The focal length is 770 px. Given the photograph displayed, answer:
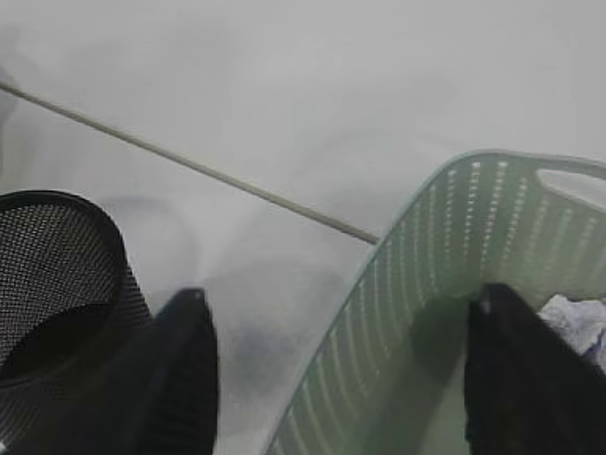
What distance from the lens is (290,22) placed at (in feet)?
1.69

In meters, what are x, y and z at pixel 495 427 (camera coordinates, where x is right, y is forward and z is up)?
(0.025, 0.105, -0.026)

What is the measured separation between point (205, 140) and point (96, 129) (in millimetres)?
68

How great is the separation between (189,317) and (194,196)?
0.34 m

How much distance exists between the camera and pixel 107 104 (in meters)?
0.49

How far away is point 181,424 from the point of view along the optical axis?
99mm

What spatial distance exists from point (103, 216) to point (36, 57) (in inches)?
9.74

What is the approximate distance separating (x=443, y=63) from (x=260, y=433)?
255mm

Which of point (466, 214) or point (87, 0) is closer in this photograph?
point (466, 214)

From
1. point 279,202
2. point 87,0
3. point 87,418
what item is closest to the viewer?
point 87,418

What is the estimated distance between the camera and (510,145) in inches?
17.54

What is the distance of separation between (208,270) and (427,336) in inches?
4.72

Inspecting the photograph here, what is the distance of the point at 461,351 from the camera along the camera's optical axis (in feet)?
1.23

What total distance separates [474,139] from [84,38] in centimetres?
26.9

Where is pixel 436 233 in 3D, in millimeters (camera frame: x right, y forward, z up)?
(62, 356, -3)

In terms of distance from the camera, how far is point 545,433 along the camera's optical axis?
8.3 centimetres

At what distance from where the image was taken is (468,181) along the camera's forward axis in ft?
1.13

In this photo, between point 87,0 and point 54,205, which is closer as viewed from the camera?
point 54,205

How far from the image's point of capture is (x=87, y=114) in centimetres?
48.3

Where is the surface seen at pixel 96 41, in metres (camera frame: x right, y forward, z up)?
(-0.138, 0.518, 0.125)

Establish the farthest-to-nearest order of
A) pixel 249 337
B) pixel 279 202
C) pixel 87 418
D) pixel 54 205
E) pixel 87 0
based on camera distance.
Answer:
pixel 87 0 → pixel 279 202 → pixel 249 337 → pixel 54 205 → pixel 87 418

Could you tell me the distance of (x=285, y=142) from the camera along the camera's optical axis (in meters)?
0.46

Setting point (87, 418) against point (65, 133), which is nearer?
point (87, 418)
